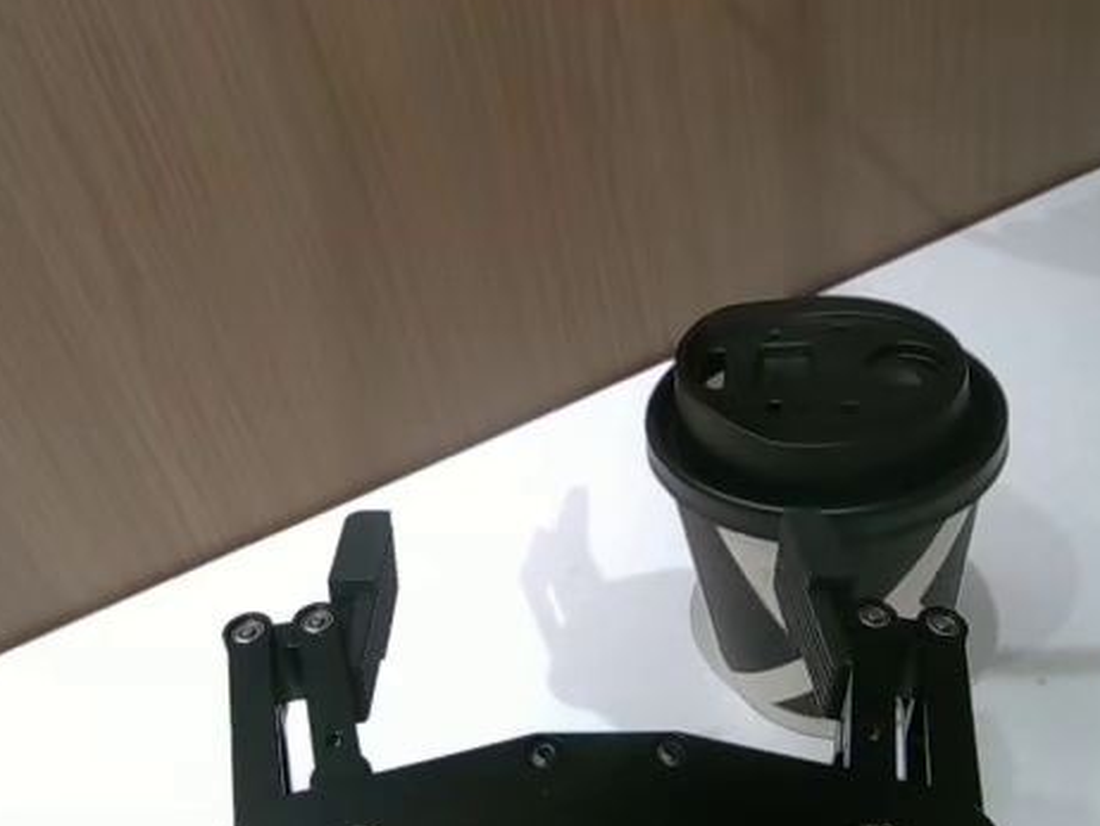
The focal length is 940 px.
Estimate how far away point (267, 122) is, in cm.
32.9
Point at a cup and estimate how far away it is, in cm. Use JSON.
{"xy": [844, 408], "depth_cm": 22.7}
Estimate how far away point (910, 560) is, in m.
0.219
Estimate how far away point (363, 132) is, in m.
0.346
